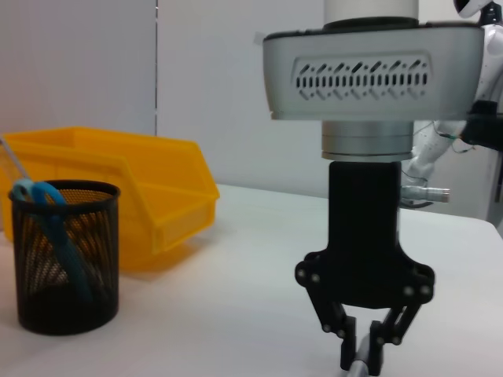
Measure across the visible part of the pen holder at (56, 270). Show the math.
True size ≈ 12.9 cm
Edge pixels: (64, 181), (64, 334)
Apparent size = 334 − 181 = 153 px
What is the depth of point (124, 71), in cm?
79.3
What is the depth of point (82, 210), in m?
0.350
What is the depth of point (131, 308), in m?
0.419
